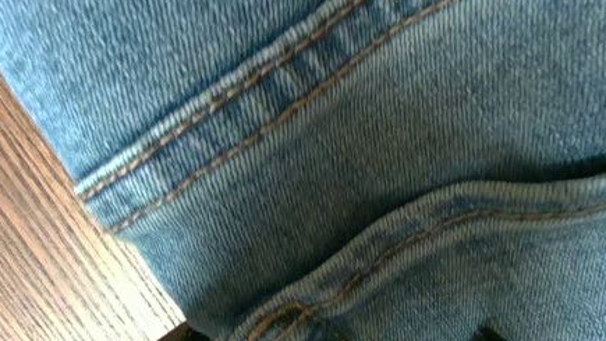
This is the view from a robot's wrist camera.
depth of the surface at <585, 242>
9.3 centimetres
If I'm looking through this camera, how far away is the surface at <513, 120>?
9.1 centimetres
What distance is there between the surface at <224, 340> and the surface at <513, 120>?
8.5 centimetres
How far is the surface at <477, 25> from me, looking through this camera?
8.7 centimetres
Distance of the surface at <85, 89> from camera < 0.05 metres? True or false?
false
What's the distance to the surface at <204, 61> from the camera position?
9.9 centimetres
